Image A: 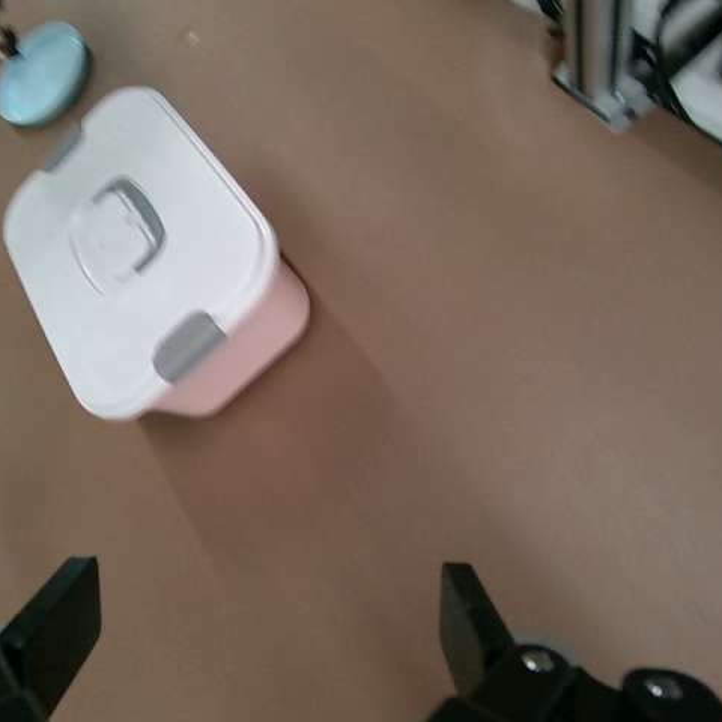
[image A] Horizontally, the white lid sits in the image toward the left.
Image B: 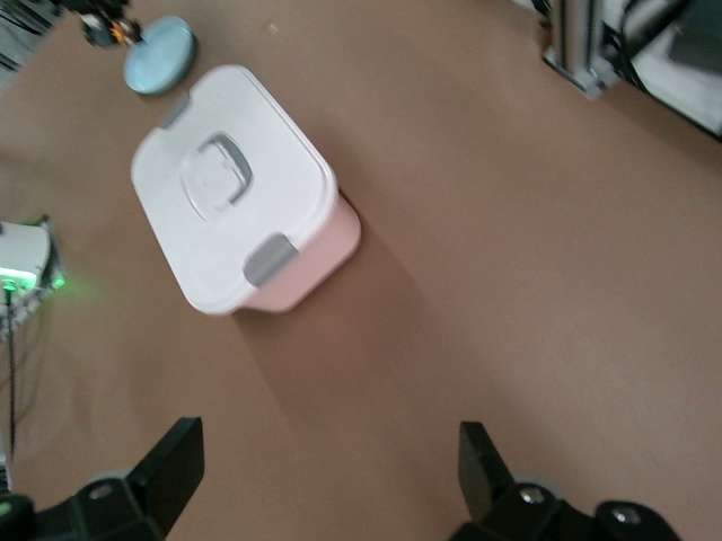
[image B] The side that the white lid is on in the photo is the left.
